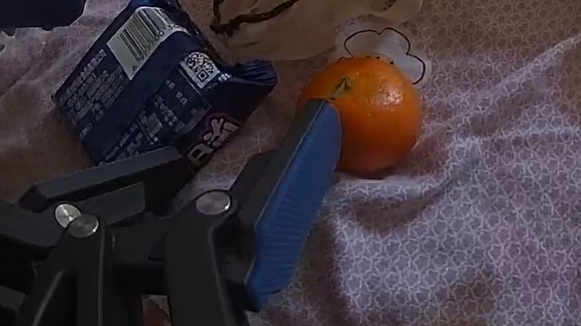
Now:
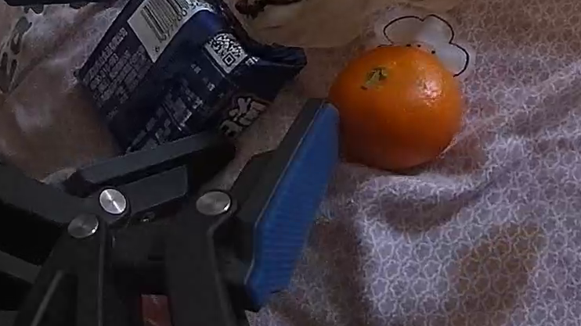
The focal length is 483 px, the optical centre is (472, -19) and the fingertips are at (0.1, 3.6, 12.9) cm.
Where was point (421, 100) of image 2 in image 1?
[384, 107]
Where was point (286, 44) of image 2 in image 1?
[258, 59]
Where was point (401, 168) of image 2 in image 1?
[368, 171]
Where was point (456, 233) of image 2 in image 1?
[422, 229]
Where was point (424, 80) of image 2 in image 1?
[386, 88]
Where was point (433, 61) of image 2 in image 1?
[393, 70]
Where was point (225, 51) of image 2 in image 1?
[199, 68]
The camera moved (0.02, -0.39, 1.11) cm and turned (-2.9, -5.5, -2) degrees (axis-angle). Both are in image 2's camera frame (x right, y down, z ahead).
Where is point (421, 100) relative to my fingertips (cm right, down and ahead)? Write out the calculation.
Match in image 1: (384, 107)
Lens distortion: small
Without the rotation = (384, 107) rotated by (2.9, 5.5, 2) degrees = (428, 77)
Disparity in y = 77 - 100 = -23 px
Pixels from centre = 77 - (-19) = 96 px
Depth = (focal length × move down - pixels from centre × move ahead) / disparity = (483 × (-0.39) - 96 × 1.11) / (-23) = (-188.37 - 106.56) / (-23) = -294.93 / (-23) = 12.8 cm
Right of the camera ≈ -1.4 cm
Down from the camera ≈ 3.3 cm
From the fingertips = (right, down, depth) - fingertips = (-1.4, 3.3, 12.8) - (0.1, 3.6, 12.9) = (-1.5, -0.3, -0.1) cm
If I closed now, would that point be between the fingertips? yes
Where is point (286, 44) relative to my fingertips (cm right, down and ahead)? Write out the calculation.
Match in image 1: (258, 59)
Lens distortion: too large to triangulate
Depth ≈ 13.0 cm
Right of the camera ≈ -5.3 cm
Down from the camera ≈ 1.8 cm
From the fingertips = (right, down, depth) - fingertips = (-5.3, 1.8, 13.0) - (0.1, 3.6, 12.9) = (-5.4, -1.8, 0.1) cm
If I closed now, would that point be between the fingertips? no
